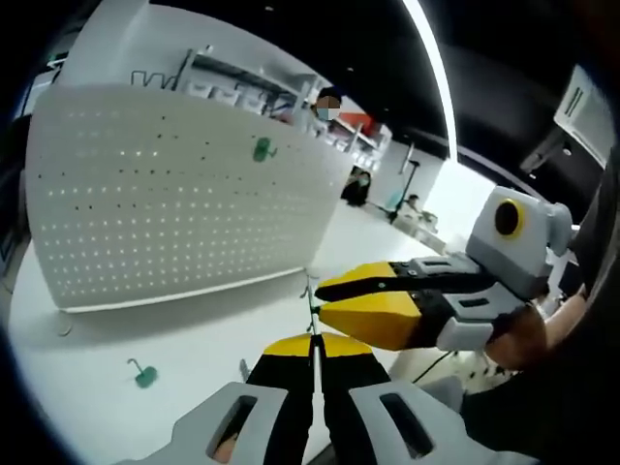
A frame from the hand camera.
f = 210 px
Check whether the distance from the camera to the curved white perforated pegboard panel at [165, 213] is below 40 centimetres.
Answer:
Yes.
